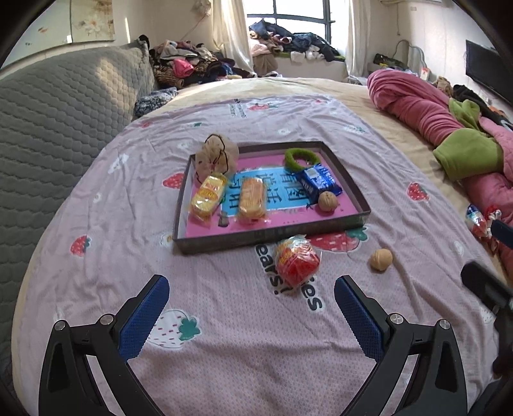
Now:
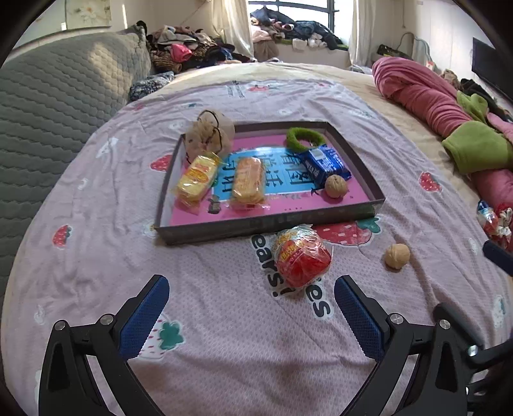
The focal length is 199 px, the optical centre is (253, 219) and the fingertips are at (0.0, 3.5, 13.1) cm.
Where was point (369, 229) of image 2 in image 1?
[357, 237]
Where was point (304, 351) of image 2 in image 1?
[300, 338]
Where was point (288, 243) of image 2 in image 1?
[286, 250]
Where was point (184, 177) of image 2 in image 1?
[196, 196]
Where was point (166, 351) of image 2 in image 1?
[185, 341]
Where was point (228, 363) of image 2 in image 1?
[238, 348]
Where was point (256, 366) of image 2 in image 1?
[262, 350]
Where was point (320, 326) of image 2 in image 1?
[314, 318]
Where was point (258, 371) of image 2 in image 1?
[263, 355]
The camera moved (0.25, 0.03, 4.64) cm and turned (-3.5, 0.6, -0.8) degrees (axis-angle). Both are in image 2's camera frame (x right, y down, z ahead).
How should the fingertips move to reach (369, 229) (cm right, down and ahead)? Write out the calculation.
Same point in image 1: (357, 237)
Lens distortion: too large to triangulate
Depth ≈ 23.2 cm
Right of the camera ≈ 15.4 cm
Down from the camera ≈ 1.3 cm
From the fingertips = (right, down, depth) − fingertips = (15.4, 1.3, 23.2) − (0.0, 3.5, 13.1) = (15.4, -2.2, 10.1) cm
Would closing now pinch that exact spot? no
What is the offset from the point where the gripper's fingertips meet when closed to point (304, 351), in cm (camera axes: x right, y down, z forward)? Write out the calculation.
Same point in image 1: (300, 338)
Lens distortion: too large to triangulate
Depth ≈ 14.5 cm
Right of the camera ≈ 4.5 cm
Down from the camera ≈ 11.9 cm
From the fingertips = (right, down, depth) − fingertips = (4.5, 11.9, 14.5) − (0.0, 3.5, 13.1) = (4.5, 8.4, 1.4) cm
Would closing now pinch that exact spot? no
